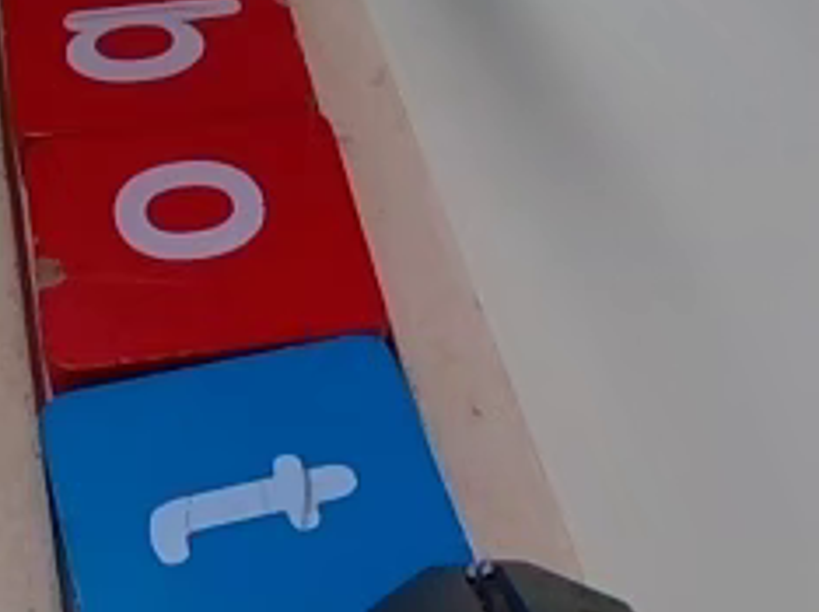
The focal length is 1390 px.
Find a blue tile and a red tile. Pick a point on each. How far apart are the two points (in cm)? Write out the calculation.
Blue tile: pixel (225, 606), depth ≈ 10.9 cm
Red tile: pixel (187, 239), depth ≈ 13.1 cm
Gap in the image plane ≈ 3.3 cm
Depth gap = 13.1 - 10.9 = 2.2 cm
Distance = √(gap in the image plane² + depth gap²) = √(3.3² + 2.2²) = 4.0 cm
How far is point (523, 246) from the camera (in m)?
0.158
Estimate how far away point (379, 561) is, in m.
0.110
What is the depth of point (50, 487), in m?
0.117
